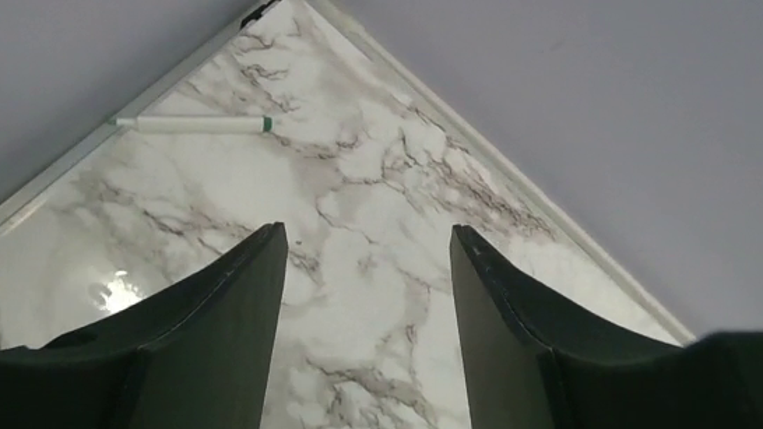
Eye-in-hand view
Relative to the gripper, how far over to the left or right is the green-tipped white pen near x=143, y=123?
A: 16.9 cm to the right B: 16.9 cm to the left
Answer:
B
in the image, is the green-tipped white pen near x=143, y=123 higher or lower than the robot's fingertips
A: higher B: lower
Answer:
A
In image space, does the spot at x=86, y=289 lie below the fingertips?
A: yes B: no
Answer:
A
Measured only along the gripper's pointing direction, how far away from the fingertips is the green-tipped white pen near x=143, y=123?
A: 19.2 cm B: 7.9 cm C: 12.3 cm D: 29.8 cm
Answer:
A
